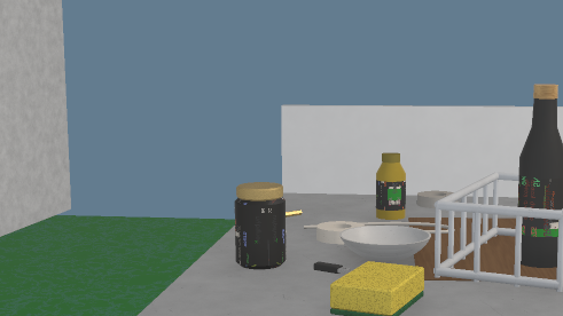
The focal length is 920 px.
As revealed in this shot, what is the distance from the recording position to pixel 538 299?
1024 millimetres

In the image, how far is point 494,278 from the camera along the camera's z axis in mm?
1081

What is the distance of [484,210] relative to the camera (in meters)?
1.077

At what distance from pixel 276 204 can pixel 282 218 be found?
23mm

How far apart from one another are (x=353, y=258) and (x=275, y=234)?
12.5 cm

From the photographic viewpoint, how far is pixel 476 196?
1243 mm

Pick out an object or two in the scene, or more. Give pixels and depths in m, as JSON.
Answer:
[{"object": "jar", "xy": [259, 226], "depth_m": 1.159}, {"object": "bottle", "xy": [542, 180], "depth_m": 1.143}, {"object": "sponge", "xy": [377, 291], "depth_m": 0.951}]

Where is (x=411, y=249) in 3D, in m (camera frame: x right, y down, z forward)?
(0.167, 0.118, 1.180)

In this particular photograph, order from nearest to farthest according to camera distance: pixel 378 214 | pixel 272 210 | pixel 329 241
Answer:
1. pixel 272 210
2. pixel 329 241
3. pixel 378 214

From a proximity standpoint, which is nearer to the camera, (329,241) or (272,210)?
(272,210)

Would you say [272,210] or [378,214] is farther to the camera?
[378,214]

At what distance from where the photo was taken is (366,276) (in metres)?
1.001

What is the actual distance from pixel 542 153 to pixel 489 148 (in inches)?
28.82

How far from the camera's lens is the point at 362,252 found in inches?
46.87

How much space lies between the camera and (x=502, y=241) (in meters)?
1.312

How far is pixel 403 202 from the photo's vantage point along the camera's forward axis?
1.482m

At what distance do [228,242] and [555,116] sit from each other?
19.33 inches

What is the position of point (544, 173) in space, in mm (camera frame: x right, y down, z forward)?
(329, 19, 1142)
